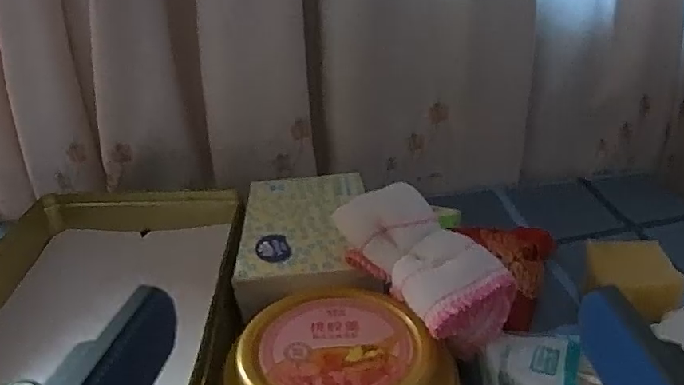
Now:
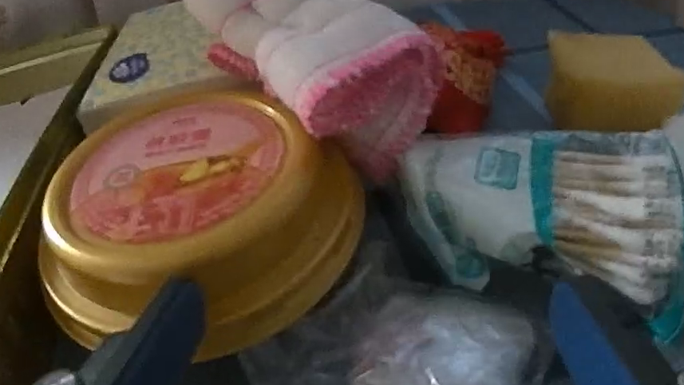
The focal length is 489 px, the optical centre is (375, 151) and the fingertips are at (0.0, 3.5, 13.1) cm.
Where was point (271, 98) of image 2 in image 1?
[399, 301]
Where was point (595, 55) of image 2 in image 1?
[619, 262]
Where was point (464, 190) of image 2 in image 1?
[523, 375]
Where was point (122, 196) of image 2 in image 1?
[302, 367]
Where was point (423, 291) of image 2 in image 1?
out of view
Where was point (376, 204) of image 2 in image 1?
[460, 373]
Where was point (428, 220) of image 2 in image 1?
out of view
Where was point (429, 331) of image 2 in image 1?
out of view
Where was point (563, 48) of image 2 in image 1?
[596, 256]
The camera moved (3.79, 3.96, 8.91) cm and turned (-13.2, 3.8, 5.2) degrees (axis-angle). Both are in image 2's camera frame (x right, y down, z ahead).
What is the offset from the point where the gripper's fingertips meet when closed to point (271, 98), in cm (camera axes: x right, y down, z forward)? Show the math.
Match in image 1: (399, 301)
Lens distortion: small
Without the rotation = (399, 301) rotated by (13.2, -3.8, -5.2) degrees = (374, 183)
Shift in x = 374 - 271 = 103 px
Pixels from centre = 374 - 375 = -1 px
Depth = (focal length * move right - pixels from centre * move ahead) / shift = (489 * 3.79 - (-1) * 8.91) / 103 = (1853.31 - (-8.91)) / 103 = 1862.22 / 103 = 18.1 cm
Right of the camera = (x - centre x) * depth / focal length = (271 - 375) * 18.1 / 489 = -3.8 cm
Down from the camera = (y - centre y) * depth / focal length = (98 - 151) * 18.1 / 489 = -2.0 cm
Offset = (right, down, depth) - fingertips = (-3.8, -2.0, 18.1) - (0.0, 3.5, 13.1) = (-3.8, -5.5, 5.0) cm
Is that point where the fingertips would close? no
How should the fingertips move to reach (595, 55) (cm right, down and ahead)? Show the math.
Match in image 1: (619, 262)
Lens distortion: too large to triangulate
Estimated depth ~ 22.8 cm
Right of the camera ~ 11.2 cm
Down from the camera ~ -4.9 cm
Offset = (right, down, depth) - fingertips = (11.2, -4.9, 22.8) - (0.0, 3.5, 13.1) = (11.2, -8.4, 9.7) cm
Is that point where the fingertips would close? no
